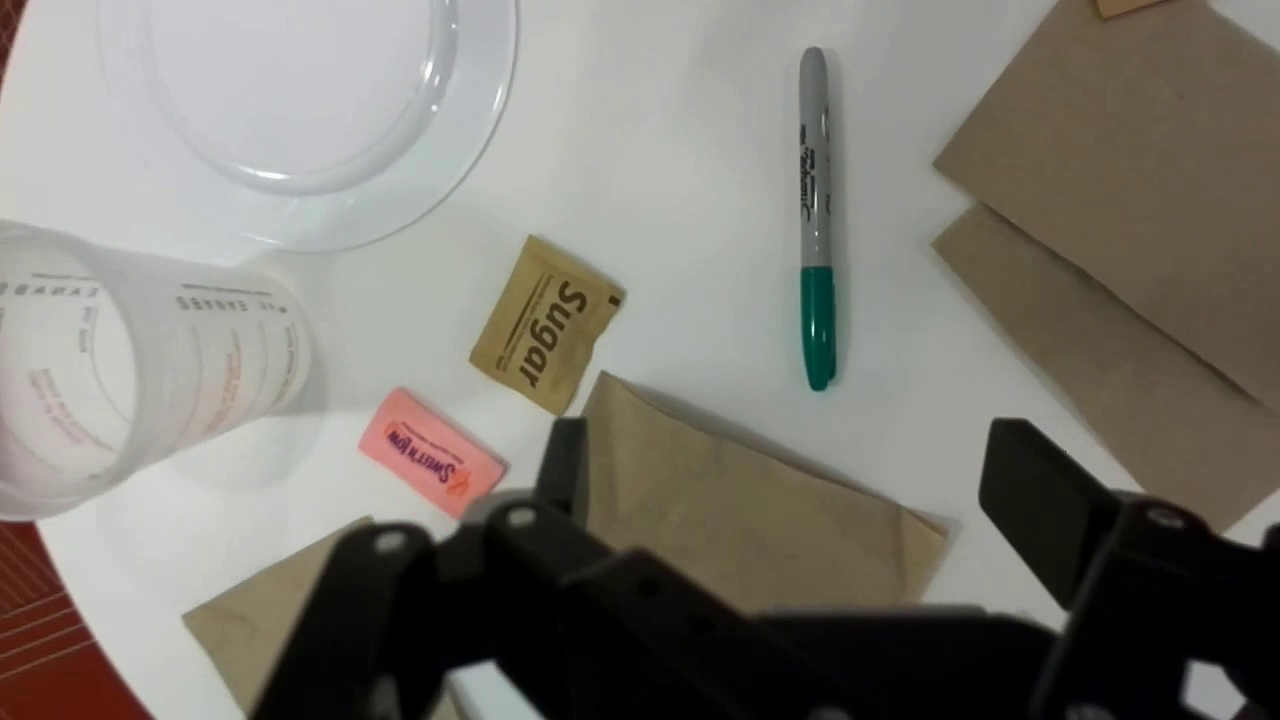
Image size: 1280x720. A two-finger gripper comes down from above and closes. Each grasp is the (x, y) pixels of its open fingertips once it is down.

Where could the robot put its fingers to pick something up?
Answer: [[777, 289], [856, 290]]

